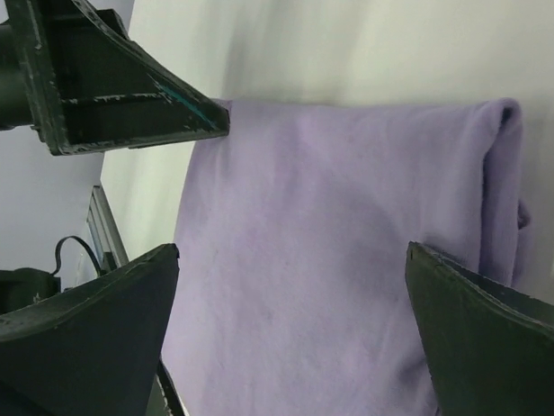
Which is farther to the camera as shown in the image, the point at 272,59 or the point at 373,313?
the point at 272,59

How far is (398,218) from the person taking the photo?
0.520 ft

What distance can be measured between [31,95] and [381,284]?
18.8 centimetres

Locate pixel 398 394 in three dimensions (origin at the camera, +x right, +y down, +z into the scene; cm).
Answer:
(4.8, 7.4, 15.1)

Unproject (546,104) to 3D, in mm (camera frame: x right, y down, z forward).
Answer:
(94, -36, 131)

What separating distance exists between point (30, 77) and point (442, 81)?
191mm

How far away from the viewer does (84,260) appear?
0.797m

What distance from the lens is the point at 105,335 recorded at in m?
0.094

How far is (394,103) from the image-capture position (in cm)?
18.6

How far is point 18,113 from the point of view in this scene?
0.230 meters

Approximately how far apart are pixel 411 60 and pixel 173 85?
121 millimetres

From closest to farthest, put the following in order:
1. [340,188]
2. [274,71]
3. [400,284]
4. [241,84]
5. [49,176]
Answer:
[400,284], [340,188], [274,71], [241,84], [49,176]

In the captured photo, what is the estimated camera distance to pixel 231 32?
0.336 metres

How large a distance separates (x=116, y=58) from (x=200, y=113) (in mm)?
48

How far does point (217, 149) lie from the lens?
298mm

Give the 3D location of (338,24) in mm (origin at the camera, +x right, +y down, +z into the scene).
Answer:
(36, -106, 223)

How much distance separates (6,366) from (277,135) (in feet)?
0.629

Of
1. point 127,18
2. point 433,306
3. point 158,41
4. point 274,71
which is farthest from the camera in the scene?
point 127,18

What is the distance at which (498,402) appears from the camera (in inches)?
3.15

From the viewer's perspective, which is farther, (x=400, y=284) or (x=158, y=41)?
(x=158, y=41)

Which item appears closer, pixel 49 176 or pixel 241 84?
pixel 241 84

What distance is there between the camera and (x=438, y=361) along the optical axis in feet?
0.372

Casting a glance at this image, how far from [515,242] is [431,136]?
0.154ft
